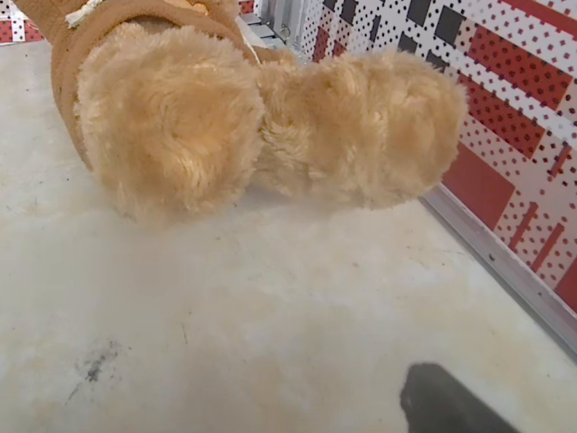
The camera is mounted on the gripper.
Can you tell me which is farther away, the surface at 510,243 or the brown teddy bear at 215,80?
The surface at 510,243
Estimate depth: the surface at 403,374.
25.1 cm
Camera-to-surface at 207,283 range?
25.9 cm
